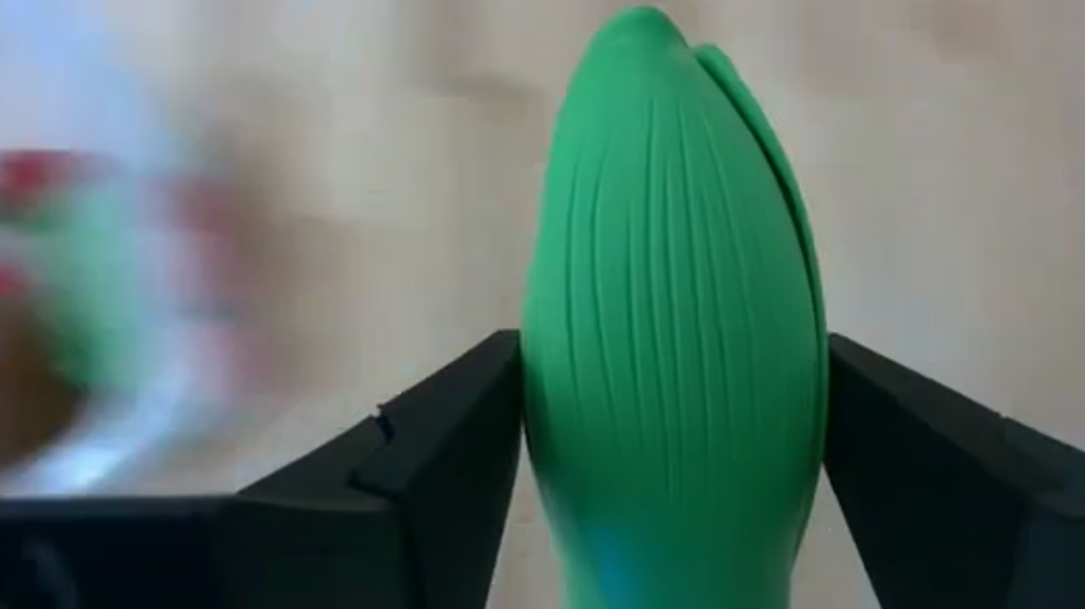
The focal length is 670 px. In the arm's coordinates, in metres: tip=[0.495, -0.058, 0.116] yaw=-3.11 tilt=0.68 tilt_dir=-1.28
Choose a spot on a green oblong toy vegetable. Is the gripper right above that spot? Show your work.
Green oblong toy vegetable: at (674, 347)
Where the gripper would land: (666, 360)
Error right in the image ≈ 0.004 m
Error up in the image ≈ -0.002 m
Image right, in the arm's axes = (cos(yaw), sin(yaw)) = (cos(-3.11), sin(-3.11)) = (-1.000, -0.032)
Image up, in the arm's axes = (-sin(yaw), cos(yaw)) = (0.032, -1.000)
Move = error right × image right + error up × image up = 0.004 × (-1.000, -0.032) + (-0.002) × (0.032, -1.000) = (-0.004, 0.002) m
Target = tip + move = (0.495, -0.058) + (-0.004, 0.002) = (0.491, -0.056) m
Length of the move = √((-0.004)² + 0.002²) = 0.004 m
Lined up (within 0.02 m)? 0.004 < 0.02, so yes
